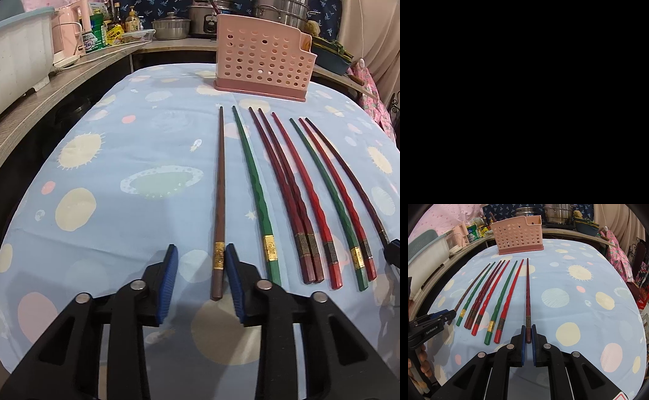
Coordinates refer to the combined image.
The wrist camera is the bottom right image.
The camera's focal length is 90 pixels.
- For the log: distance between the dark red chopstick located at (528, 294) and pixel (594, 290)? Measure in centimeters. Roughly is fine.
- 14 centimeters
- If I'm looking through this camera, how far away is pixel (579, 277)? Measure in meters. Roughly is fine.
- 0.18 meters
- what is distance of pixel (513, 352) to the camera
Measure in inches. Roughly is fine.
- 3 inches
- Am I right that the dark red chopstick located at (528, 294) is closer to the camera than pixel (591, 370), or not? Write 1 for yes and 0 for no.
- 0
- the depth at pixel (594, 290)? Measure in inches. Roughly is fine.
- 6 inches
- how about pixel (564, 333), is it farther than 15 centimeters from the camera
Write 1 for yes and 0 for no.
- 0
